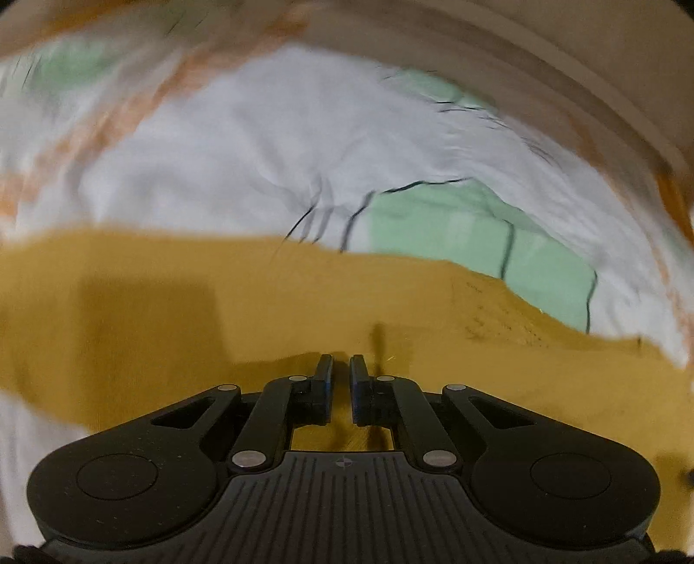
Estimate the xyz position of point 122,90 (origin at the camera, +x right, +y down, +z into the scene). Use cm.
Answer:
(-28.3, -25.6, 28.2)

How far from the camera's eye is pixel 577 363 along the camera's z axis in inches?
6.92

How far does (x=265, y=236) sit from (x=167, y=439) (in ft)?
0.455

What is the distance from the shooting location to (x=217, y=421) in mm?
73

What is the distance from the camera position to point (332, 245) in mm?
204

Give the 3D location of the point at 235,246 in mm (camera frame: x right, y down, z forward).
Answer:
(-60, -24, 173)

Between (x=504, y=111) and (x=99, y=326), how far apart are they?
0.703 metres

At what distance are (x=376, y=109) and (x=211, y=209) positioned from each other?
0.885 ft

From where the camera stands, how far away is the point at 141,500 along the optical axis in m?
0.041

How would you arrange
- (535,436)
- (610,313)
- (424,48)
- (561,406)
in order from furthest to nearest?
(424,48), (610,313), (561,406), (535,436)

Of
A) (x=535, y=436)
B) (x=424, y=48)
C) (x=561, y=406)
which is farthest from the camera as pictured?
(x=424, y=48)

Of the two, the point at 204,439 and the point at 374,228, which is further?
the point at 374,228

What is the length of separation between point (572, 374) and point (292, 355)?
18.0 centimetres

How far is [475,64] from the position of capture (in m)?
0.618

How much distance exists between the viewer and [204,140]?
23.9cm

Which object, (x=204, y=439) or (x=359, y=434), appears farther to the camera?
(x=359, y=434)

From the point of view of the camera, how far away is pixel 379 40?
1.932 ft

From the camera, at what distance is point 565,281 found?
0.226 meters

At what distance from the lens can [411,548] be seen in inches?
1.47

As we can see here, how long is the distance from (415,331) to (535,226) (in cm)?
20.7

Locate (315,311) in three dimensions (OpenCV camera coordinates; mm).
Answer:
(-14, 11, 163)

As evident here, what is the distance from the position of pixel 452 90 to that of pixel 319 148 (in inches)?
15.63
